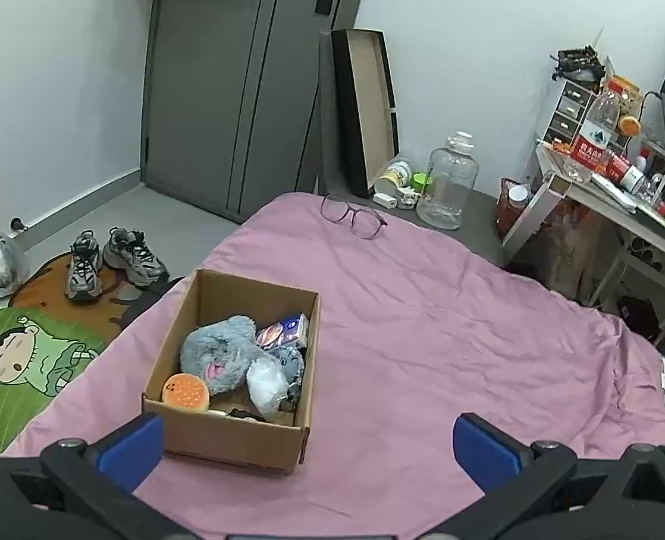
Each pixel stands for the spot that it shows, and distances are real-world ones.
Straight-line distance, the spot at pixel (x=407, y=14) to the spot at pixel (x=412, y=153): 44.3cm.
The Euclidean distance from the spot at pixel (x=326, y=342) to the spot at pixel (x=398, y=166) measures 71.6cm.
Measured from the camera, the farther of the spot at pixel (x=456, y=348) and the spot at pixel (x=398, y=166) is the spot at pixel (x=398, y=166).
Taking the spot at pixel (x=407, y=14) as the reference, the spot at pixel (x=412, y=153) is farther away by 21.0cm.
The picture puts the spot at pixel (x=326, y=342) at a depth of 60.4cm.
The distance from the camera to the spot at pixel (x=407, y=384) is 56.8cm.
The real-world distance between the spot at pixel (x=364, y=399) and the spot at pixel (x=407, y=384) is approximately 6.9cm.
